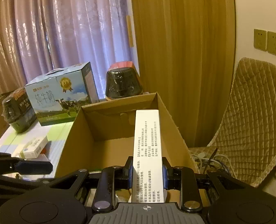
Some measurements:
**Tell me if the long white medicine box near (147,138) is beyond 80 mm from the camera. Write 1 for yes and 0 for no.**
1

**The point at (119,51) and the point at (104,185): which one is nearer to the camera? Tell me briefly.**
Closer: the point at (104,185)

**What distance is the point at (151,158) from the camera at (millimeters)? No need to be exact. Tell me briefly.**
Its depth is about 122 mm.

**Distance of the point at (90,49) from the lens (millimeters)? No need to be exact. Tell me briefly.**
1332 mm or so.

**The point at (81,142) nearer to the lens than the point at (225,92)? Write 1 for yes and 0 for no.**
1

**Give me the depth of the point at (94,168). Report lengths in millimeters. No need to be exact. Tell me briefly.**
Looks like 371 mm.

